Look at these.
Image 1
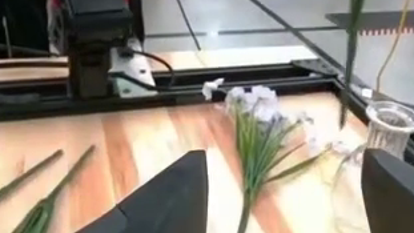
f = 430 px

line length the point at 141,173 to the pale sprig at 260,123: 0.17 metres.
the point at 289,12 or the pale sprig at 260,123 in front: The pale sprig at 260,123.
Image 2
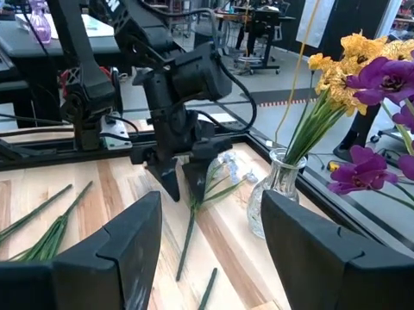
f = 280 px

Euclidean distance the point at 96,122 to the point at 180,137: 0.21 metres.
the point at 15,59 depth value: 0.68 metres.
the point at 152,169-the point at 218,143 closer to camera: The point at 218,143.
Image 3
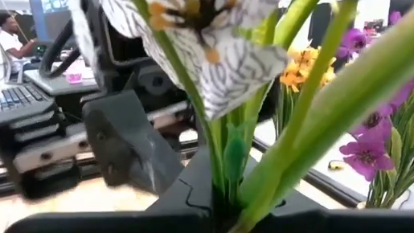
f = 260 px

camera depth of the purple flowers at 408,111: 0.21 metres.
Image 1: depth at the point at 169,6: 3.50 metres.
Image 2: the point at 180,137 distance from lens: 0.42 metres.
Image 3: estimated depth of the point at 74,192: 0.54 metres.
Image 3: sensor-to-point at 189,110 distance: 0.18 metres.
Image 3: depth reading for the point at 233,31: 0.06 metres.
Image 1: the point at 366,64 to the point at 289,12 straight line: 0.99 metres.
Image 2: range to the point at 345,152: 2.59 metres.
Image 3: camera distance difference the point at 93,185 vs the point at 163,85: 0.40 metres.
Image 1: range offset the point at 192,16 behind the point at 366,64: 0.47 metres.
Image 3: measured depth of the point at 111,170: 0.16 metres.
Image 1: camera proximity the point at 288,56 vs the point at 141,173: The point at 141,173.
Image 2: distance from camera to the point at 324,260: 0.07 metres.
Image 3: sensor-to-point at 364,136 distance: 0.19 metres.
